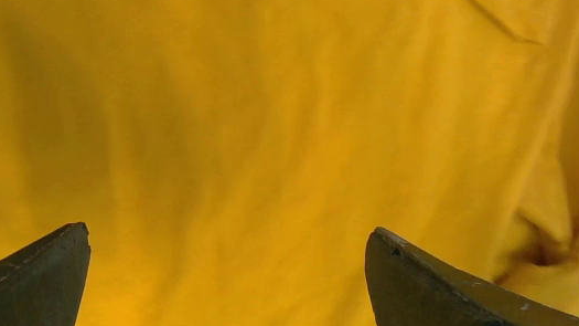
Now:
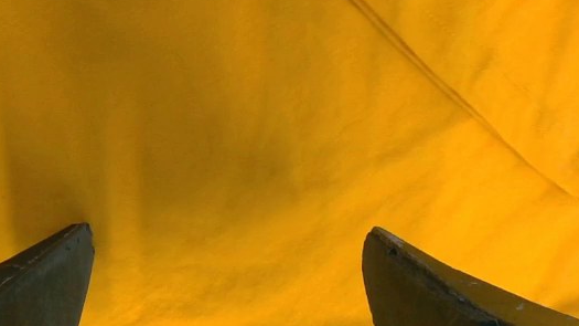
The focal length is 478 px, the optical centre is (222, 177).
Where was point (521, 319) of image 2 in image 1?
on the gripper
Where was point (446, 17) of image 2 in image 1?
out of view
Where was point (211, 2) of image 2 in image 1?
out of view
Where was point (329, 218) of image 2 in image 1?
[168, 61]
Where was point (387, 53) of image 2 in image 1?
out of view
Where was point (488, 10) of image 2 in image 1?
out of view
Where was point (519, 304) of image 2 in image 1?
on the gripper
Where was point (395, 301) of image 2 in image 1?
on the gripper
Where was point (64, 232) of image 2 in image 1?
on the gripper
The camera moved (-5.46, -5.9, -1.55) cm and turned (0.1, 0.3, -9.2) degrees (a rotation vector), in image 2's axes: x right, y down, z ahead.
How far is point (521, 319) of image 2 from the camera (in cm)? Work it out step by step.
Match in image 1: it moves with the camera, so can't triangulate
Estimated depth ≈ 7.8 cm
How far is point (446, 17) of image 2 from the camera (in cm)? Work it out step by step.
Match in image 1: out of view, so can't triangulate
Estimated depth ≈ 16.9 cm
